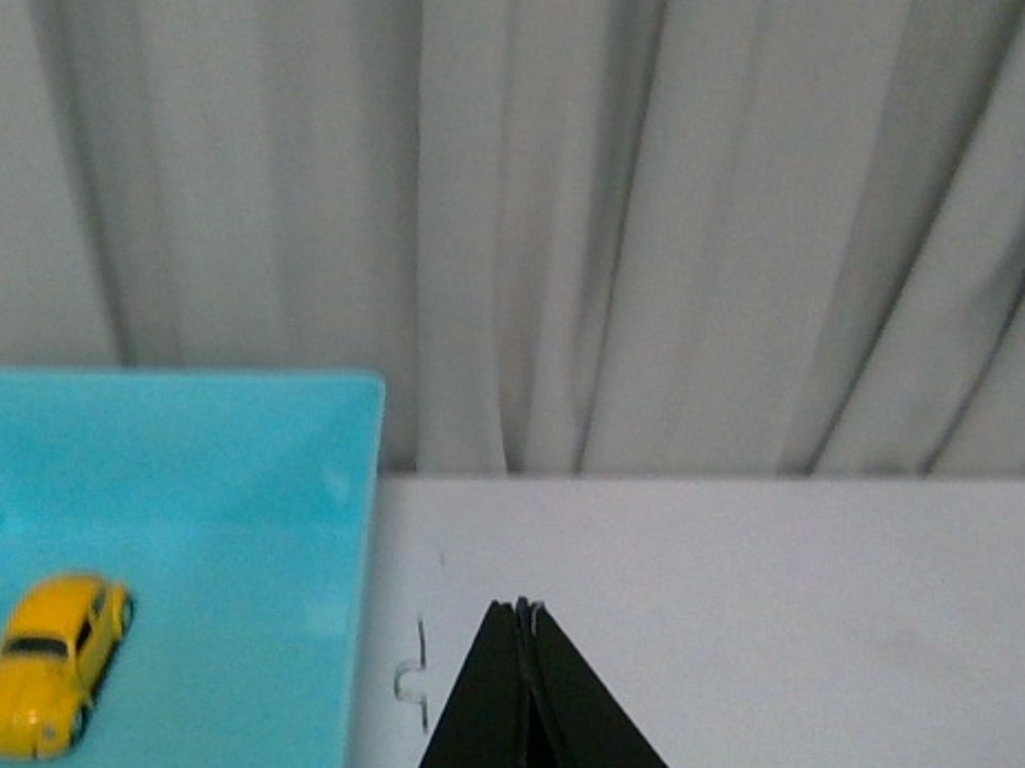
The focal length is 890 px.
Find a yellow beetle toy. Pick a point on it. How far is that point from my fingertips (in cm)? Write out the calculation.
Where the fingertips would meet: at (497, 608), depth ≈ 10.2 cm
Yellow beetle toy: at (47, 662), depth ≈ 39.3 cm
Forward = object depth - fingertip depth = 39.3 - 10.2 = 29.1 cm
Right of the fingertips ≈ -17.5 cm
Down from the fingertips ≈ 8.6 cm
Straight-line distance = sqrt(forward^2 + right^2 + down^2) = sqrt(29.1^2 + (-17.5)^2 + 8.6^2) = 35.0 cm
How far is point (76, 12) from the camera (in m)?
0.433
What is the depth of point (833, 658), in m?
0.457
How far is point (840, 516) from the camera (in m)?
0.548
